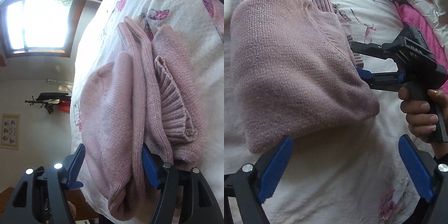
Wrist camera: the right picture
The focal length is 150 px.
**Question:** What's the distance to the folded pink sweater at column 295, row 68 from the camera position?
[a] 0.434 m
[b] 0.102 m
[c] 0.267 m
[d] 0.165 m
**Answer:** d

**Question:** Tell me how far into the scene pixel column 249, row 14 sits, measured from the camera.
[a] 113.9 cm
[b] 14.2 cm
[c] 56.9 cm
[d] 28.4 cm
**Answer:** b

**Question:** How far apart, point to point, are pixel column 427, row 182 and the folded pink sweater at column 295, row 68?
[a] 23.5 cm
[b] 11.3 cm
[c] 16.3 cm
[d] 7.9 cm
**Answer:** c

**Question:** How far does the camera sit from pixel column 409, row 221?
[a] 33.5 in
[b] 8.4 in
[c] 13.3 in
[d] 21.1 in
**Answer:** c

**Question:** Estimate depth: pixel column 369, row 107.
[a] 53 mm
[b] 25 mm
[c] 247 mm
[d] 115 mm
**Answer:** c

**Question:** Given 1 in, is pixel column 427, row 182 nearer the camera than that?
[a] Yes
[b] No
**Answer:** b

